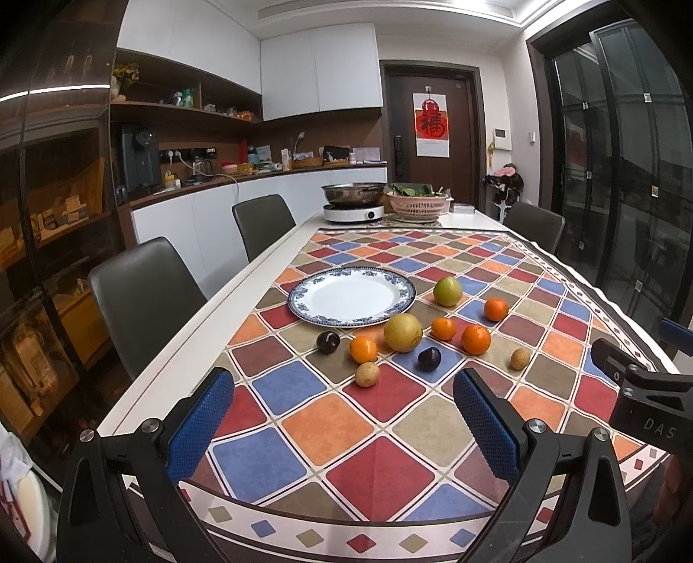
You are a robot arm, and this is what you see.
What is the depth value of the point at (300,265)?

roughly 63.4 cm

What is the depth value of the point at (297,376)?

roughly 29.9 cm

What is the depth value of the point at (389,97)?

roughly 202.0 cm

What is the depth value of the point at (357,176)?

roughly 201.6 cm

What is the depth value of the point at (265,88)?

roughly 169.5 cm

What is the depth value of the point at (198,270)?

roughly 110.8 cm

